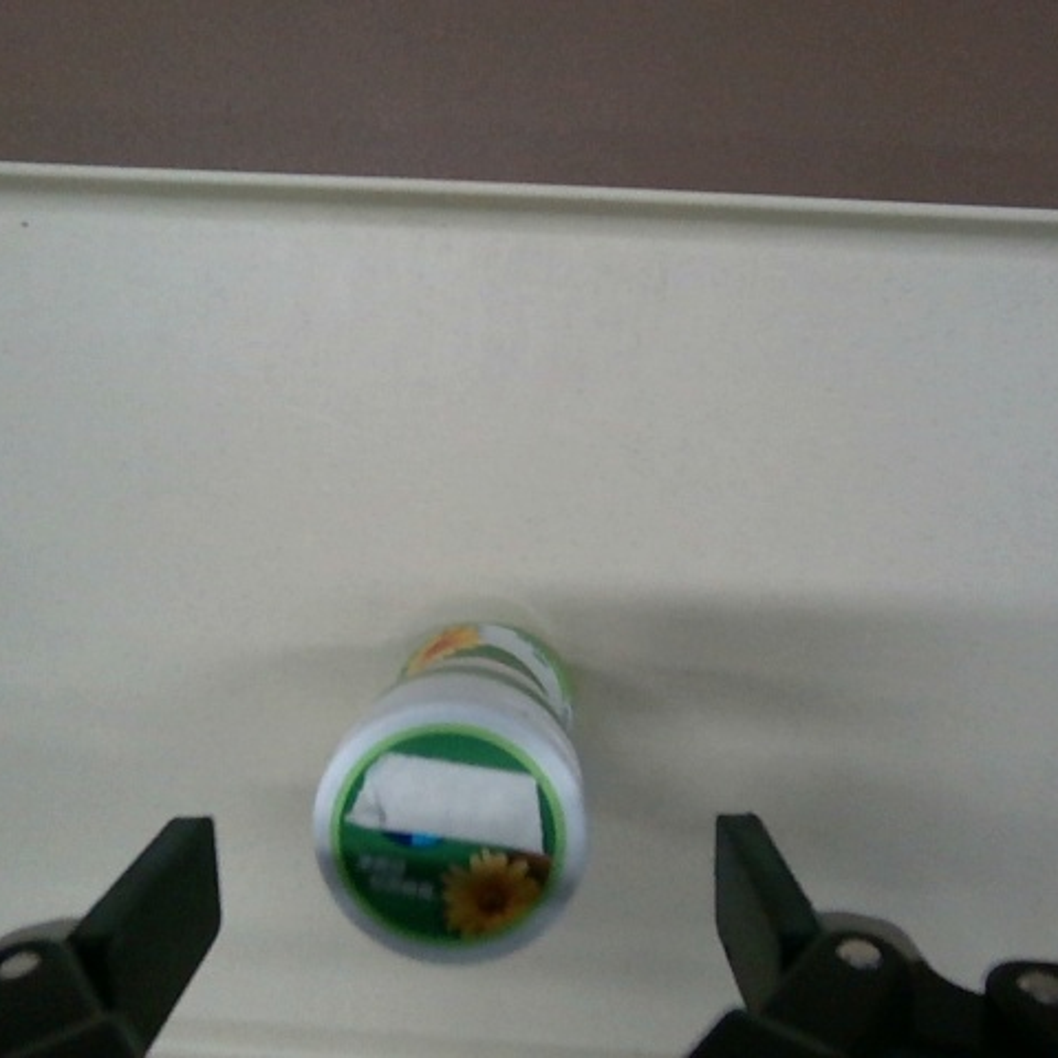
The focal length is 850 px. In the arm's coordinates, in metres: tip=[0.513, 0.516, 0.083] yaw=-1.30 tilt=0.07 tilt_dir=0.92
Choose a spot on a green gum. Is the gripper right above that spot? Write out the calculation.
Green gum: pixel (450, 816)
Spot straight below the gripper: (474, 805)
Offset right in the image ≈ -0.005 m
Offset up in the image ≈ -0.002 m
Image right, in the arm's axes = (cos(yaw), sin(yaw)) = (cos(-1.30), sin(-1.30)) = (0.267, -0.964)
Image up, in the arm's axes = (-sin(yaw), cos(yaw)) = (0.964, 0.267)
Move = offset right × image right + offset up × image up = -0.005 × (0.267, -0.964) + (-0.002) × (0.964, 0.267) = (-0.003, 0.004) m
New position = tip + move = (0.513, 0.516) + (-0.003, 0.004) = (0.510, 0.520) m
Length of the move = √((-0.003)² + 0.004²) = 0.005 m
Lined up (within 0.02 m)? 0.005 < 0.02, so yes
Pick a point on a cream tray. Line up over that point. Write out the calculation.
Cream tray: pixel (865, 441)
Spot straight below the gripper: (474, 805)
Offset right in the image ≈ 0.102 m
Offset up in the image ≈ 0.069 m
Image right, in the arm's axes = (cos(yaw), sin(yaw)) = (cos(-1.30), sin(-1.30)) = (0.267, -0.964)
Image up, in the arm's axes = (-sin(yaw), cos(yaw)) = (0.964, 0.267)
Move = offset right × image right + offset up × image up = 0.102 × (0.267, -0.964) + 0.069 × (0.964, 0.267) = (0.094, -0.080) m
New position = tip + move = (0.513, 0.516) + (0.094, -0.080) = (0.607, 0.436) m
Length of the move = √(0.094² + (-0.080)²) = 0.123 m
Lined up before the move (within 0.02 m)? 0.123 ≥ 0.02, so no
